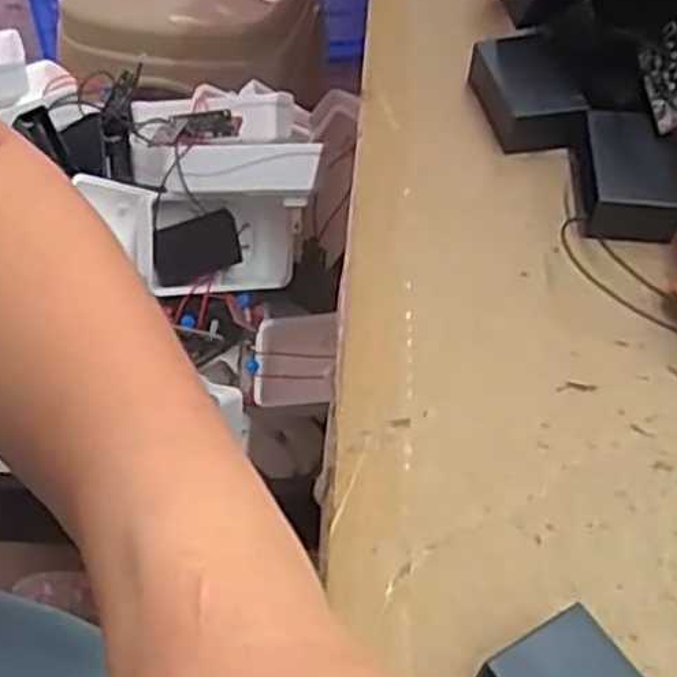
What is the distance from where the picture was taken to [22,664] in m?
0.381

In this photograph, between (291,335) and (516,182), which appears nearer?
(516,182)

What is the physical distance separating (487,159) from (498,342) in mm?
88

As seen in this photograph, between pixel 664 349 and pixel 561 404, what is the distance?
40 millimetres

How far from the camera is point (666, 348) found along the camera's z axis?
0.923ft

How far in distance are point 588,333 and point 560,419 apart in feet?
0.118

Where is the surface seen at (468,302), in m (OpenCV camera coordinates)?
(0.041, -0.011, 0.291)

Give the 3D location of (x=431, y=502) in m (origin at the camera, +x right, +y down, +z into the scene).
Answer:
(0.025, 0.045, 0.245)

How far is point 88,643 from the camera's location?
0.400 metres

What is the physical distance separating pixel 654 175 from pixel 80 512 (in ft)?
0.739

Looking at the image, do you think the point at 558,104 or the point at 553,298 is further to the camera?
the point at 558,104

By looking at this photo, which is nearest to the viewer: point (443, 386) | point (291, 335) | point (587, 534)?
point (587, 534)

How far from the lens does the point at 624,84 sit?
1.089ft

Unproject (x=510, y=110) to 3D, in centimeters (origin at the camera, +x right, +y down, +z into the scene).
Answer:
(6.1, -8.1, 32.6)

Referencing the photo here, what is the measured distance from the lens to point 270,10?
994 millimetres

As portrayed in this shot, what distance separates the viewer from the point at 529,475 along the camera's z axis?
25.2 centimetres

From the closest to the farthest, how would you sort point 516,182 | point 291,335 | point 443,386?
point 443,386 < point 516,182 < point 291,335

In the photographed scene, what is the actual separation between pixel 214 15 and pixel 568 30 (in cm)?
74.1

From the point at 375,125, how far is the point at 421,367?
12.2 cm

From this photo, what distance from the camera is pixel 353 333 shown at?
286 mm

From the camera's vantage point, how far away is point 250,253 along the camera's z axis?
52.0cm

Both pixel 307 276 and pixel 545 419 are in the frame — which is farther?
pixel 307 276

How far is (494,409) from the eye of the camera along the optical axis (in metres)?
0.266
